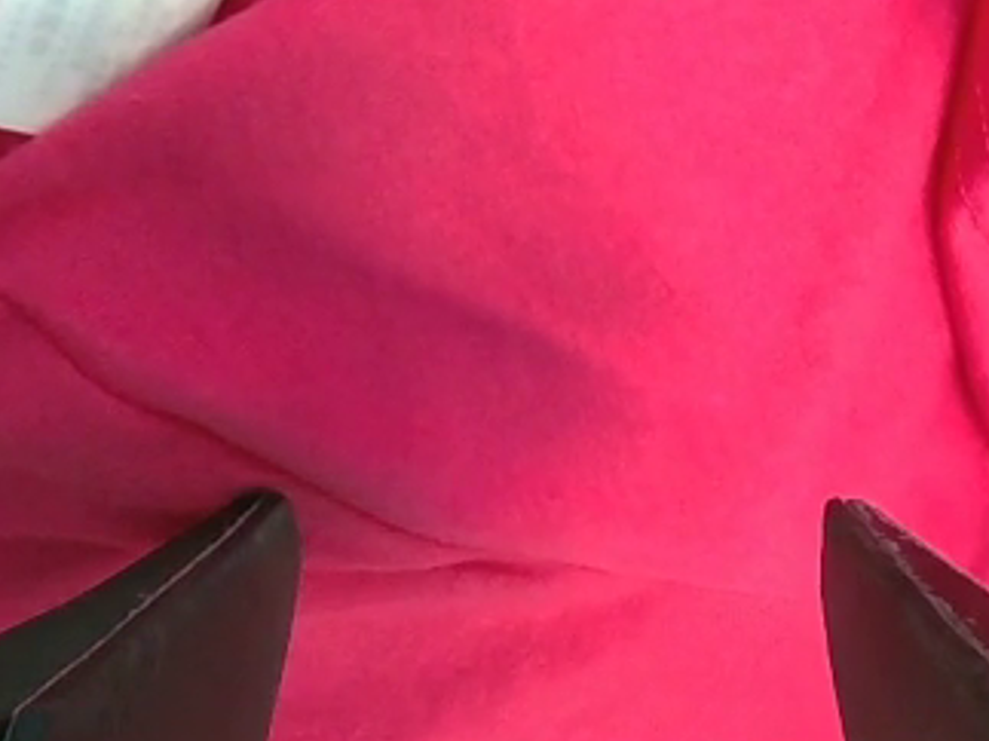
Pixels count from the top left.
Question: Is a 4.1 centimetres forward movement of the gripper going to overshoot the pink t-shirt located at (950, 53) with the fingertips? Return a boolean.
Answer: false

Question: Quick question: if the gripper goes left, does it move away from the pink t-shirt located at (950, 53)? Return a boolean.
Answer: true

